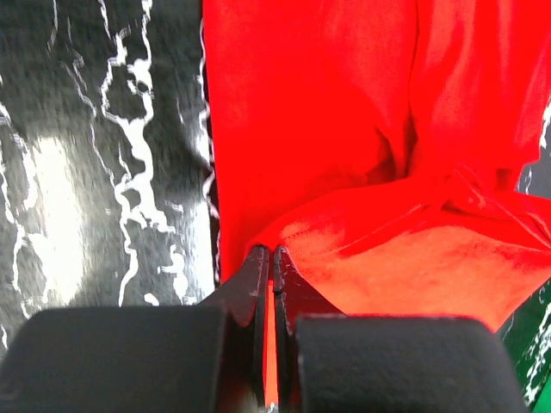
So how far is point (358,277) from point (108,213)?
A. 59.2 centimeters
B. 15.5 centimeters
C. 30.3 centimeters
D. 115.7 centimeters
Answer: B
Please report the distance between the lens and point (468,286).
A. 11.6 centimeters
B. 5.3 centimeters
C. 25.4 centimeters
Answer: C
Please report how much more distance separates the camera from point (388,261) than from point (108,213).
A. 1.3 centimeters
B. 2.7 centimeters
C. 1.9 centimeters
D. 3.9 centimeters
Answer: D
